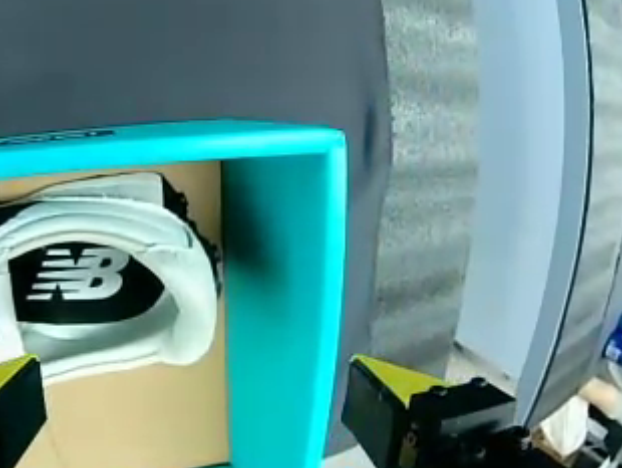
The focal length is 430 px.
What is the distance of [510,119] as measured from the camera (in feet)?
2.183

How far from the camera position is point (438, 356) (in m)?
0.442

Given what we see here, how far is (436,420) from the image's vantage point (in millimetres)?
77

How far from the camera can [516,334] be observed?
28.22 inches

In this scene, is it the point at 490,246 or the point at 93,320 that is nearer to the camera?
the point at 93,320

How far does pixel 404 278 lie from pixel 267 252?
0.204 meters

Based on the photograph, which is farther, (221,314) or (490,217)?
(490,217)

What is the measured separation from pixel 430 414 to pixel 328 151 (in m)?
0.098

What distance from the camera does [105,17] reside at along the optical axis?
0.212 metres

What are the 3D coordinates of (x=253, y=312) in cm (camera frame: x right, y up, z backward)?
(-3.2, -4.6, -24.5)

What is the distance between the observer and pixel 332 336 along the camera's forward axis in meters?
0.174

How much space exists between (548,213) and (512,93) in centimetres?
20.6

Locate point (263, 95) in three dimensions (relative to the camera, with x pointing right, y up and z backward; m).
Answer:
(-0.029, 0.093, -0.274)

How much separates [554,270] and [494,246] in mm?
144

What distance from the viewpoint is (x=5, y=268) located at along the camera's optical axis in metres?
0.146

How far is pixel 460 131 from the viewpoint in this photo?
375 millimetres

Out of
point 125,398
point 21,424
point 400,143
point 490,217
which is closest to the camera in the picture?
point 21,424
